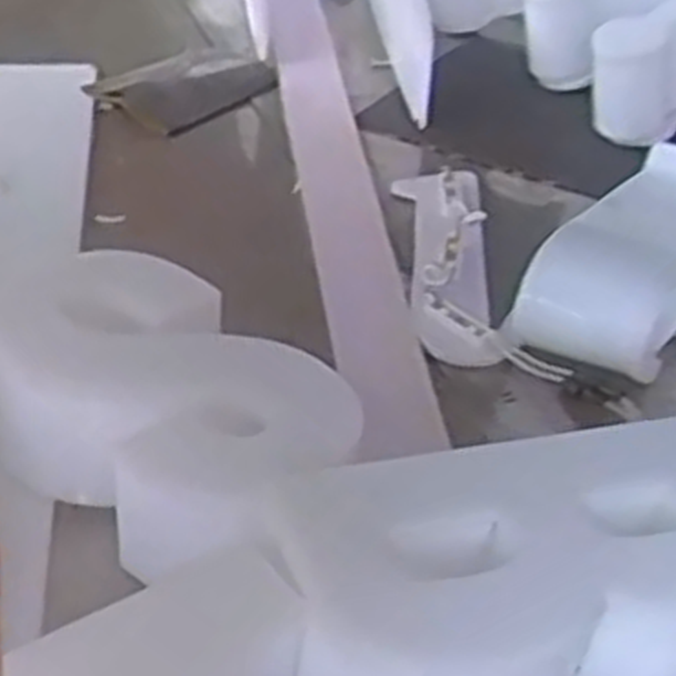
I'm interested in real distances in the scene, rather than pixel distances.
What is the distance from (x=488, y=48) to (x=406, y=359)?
0.280 meters

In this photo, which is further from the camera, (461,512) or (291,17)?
(291,17)

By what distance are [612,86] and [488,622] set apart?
12.97 inches

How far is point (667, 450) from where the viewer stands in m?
0.289

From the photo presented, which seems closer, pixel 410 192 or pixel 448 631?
pixel 448 631

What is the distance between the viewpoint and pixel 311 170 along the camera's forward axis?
0.488 metres

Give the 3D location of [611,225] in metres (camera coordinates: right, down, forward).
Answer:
(0.091, -0.037, 0.408)

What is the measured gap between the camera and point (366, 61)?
23.34 inches

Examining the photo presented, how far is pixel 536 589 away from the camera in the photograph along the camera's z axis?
24.9 centimetres

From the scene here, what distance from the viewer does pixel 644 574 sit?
25.2cm

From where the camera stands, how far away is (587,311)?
36.8cm

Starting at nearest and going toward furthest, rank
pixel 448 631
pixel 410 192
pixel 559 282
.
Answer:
pixel 448 631 < pixel 559 282 < pixel 410 192

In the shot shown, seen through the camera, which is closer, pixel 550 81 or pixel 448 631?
pixel 448 631

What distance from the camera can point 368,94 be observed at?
1.866ft

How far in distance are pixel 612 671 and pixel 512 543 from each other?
0.035 m

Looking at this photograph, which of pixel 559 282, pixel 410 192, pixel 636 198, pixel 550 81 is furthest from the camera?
pixel 550 81

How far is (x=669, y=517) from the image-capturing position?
271 millimetres

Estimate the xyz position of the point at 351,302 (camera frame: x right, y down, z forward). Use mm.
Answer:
(5, -12, 415)

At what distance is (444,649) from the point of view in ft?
0.761

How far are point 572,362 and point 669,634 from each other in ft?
0.458

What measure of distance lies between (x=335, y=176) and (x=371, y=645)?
11.04 inches

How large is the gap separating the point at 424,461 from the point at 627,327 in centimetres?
11.6

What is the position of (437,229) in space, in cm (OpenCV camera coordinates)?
(3.6, -4.0, 44.6)
